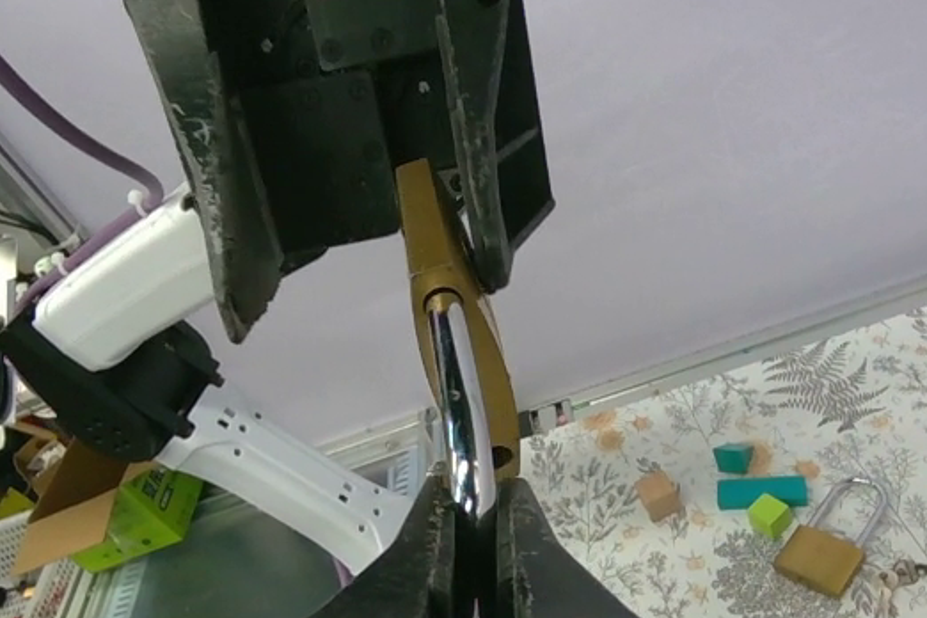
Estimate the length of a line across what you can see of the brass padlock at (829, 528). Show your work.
Real size ≈ 5.3 cm
Edge pixels: (810, 516), (864, 550)
Apparent size = √((864 − 810)² + (550 − 516)²) = 64 px
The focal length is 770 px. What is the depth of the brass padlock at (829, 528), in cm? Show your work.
Depth = focal length × real size ÷ apparent size = 770 × 5.3 ÷ 64 = 63.8 cm
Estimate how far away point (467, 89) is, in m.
0.186
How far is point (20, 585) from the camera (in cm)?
124.2
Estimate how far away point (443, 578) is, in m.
0.094
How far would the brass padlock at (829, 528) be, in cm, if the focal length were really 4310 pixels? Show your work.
Depth = focal length × real size ÷ apparent size = 4310 × 5.3 ÷ 64 = 356.9 cm
